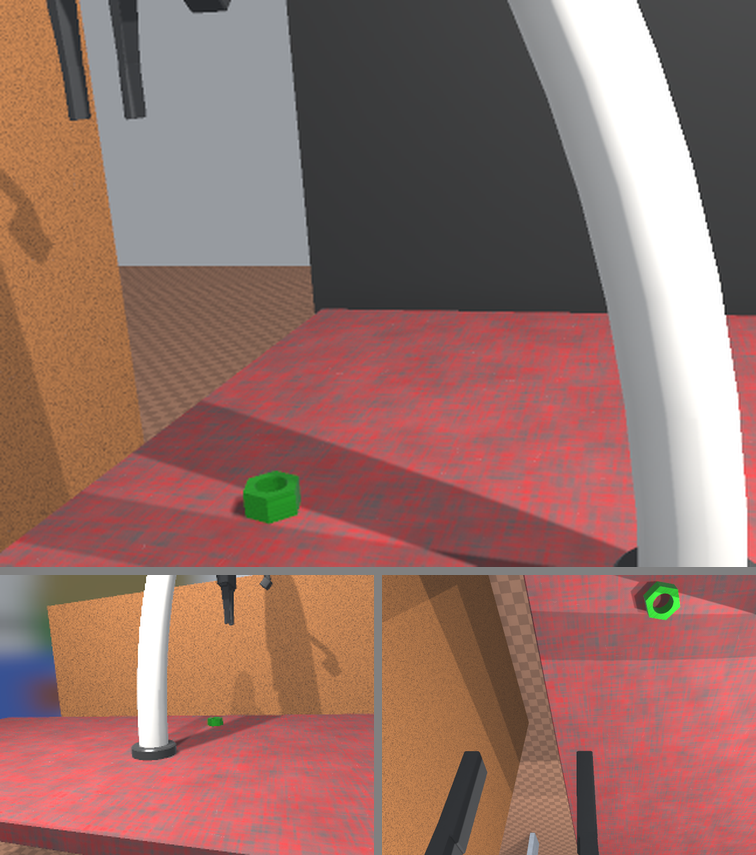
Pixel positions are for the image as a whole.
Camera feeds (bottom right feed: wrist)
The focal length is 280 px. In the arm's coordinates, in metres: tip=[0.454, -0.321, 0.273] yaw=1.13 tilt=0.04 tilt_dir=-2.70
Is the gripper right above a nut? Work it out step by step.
Nut: pixel (666, 608)
Where the gripper would land: (565, 579)
Error right in the picture ≈ 0.130 m
Error up in the picture ≈ -0.033 m
Picture right, in the arm's axes = (cos(yaw), sin(yaw)) = (cos(1.13), sin(1.13)) = (0.427, 0.904)
Picture up, in the arm's axes = (-sin(yaw), cos(yaw)) = (-0.904, 0.427)
Move = error right × picture right + error up × picture up = 0.130 × (0.427, 0.904) + (-0.033) × (-0.904, 0.427) = (0.085, 0.103) m
New position = tip + move = (0.454, -0.321) + (0.085, 0.103) = (0.539, -0.218) m
Length of the move = √(0.085² + 0.103²) = 0.134 m
Lined up (within 0.02 m)? 0.134 ≥ 0.02, so no
